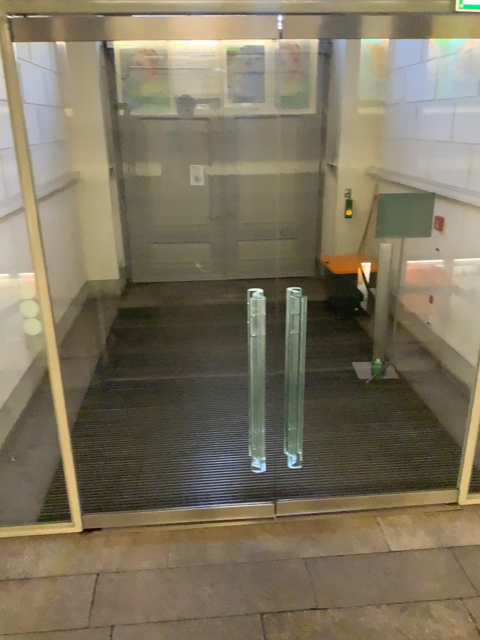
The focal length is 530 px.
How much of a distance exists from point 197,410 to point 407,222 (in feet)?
8.47

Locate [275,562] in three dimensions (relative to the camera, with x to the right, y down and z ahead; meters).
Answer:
(0.21, 1.46, 3.11)

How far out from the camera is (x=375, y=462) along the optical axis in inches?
158

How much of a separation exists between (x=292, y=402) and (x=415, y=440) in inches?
44.1

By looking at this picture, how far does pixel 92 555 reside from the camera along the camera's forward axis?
10.5 ft

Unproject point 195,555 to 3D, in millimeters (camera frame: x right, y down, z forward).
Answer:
(-264, 1450, 3182)

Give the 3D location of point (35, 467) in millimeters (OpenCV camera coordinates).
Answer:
(-1529, 1158, 3980)

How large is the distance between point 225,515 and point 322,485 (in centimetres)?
75

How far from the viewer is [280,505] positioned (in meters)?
3.53

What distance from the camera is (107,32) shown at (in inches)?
98.0

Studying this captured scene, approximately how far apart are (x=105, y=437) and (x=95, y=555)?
129 cm

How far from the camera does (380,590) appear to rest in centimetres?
292

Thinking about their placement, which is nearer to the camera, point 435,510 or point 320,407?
point 435,510

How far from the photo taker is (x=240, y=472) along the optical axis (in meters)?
3.94

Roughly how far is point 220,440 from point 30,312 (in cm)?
207

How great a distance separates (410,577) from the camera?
2996 millimetres

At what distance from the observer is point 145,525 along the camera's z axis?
135 inches

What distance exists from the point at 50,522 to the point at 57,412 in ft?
2.92

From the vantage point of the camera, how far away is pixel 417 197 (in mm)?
4816
